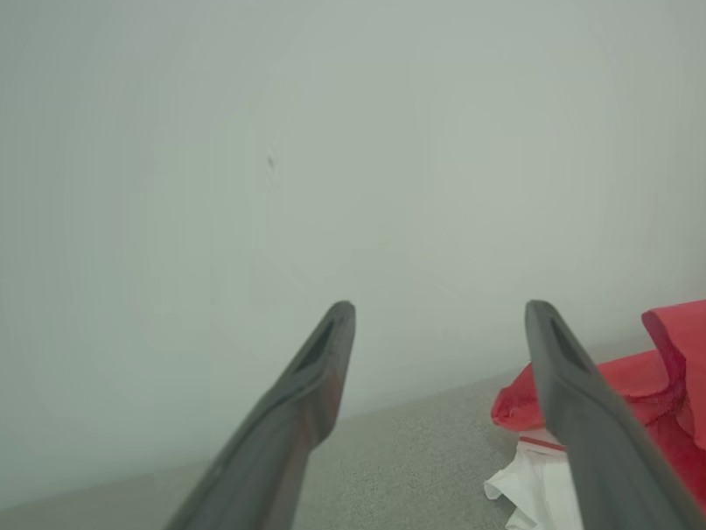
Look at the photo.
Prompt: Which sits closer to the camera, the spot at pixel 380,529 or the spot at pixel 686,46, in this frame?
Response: the spot at pixel 380,529

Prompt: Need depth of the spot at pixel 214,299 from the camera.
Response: 523 mm

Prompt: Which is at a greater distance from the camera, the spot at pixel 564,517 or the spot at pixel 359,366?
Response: the spot at pixel 359,366

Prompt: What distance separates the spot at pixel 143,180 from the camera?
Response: 492 mm

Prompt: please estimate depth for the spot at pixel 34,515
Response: 384 mm

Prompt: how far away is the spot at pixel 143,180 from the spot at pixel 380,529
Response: 414 mm

